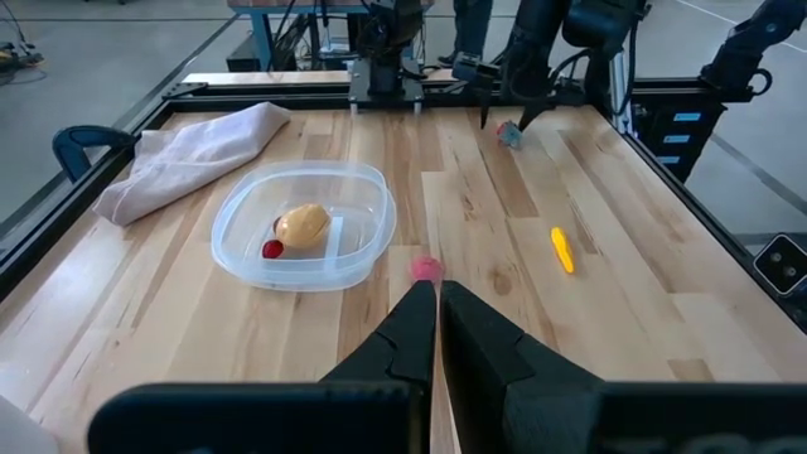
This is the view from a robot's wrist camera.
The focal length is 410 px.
| Euclidean distance to the container located at (333, 267) from fingertips | 28.8 centimetres |
| the tiny red berry located at (271, 247) depth | 41.9 centimetres |
| fingertip approach offset of the pink ball located at (428, 267) | 27.5 centimetres |
